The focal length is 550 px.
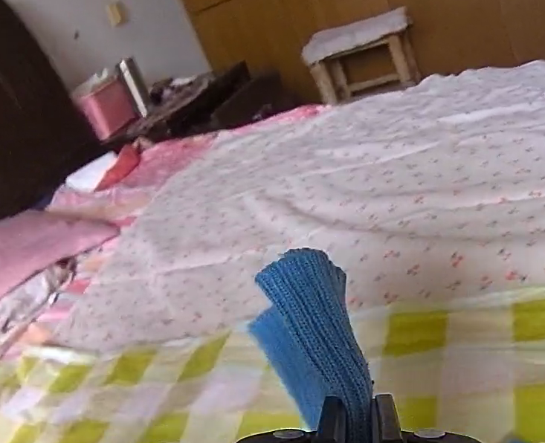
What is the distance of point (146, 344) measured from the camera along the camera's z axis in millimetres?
660

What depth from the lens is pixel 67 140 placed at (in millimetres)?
1495

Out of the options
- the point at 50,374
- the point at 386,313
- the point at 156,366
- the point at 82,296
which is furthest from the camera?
the point at 82,296

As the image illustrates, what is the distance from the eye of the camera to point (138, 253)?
92.0 cm

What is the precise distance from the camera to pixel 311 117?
1188 mm

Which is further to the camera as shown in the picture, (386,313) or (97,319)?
(97,319)

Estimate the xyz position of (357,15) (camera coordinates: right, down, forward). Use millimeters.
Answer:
(313, -823, 2090)

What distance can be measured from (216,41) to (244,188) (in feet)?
5.274

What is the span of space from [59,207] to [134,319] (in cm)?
63.2

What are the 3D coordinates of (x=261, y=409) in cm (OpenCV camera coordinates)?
(-1.2, 15.9, 45.5)

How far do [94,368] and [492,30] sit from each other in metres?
1.882

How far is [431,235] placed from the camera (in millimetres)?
603

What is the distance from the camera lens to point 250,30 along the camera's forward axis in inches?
90.25

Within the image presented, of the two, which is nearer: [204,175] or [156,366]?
[156,366]

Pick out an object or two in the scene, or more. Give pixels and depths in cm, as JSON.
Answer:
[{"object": "sleeve", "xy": [317, 334], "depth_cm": 16.0}]

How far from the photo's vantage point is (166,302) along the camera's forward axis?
74.3 centimetres

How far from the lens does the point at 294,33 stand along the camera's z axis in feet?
7.285

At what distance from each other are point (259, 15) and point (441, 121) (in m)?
1.567
